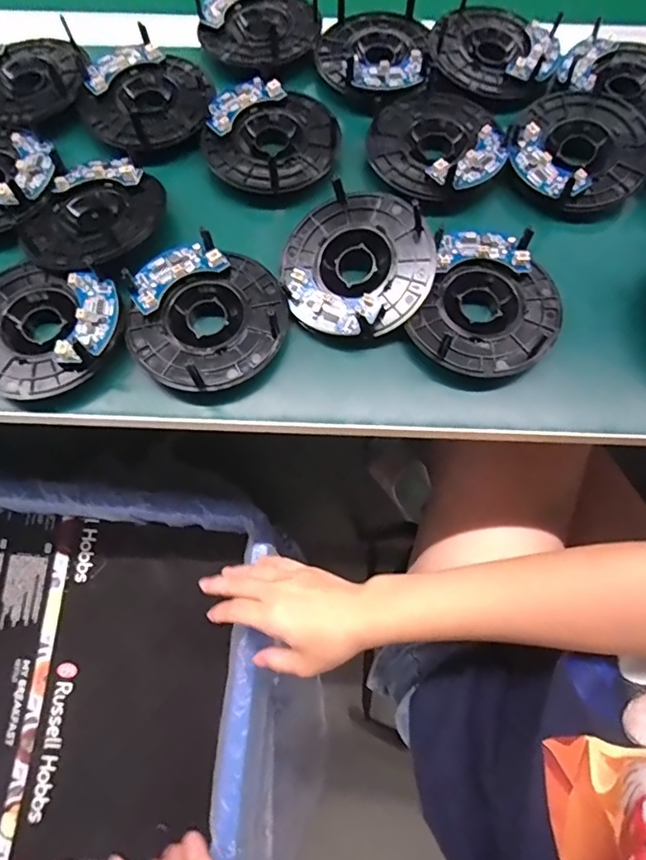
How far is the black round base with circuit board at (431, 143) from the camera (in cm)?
37.6
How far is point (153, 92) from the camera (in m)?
0.382
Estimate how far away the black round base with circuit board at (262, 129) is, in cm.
37.6
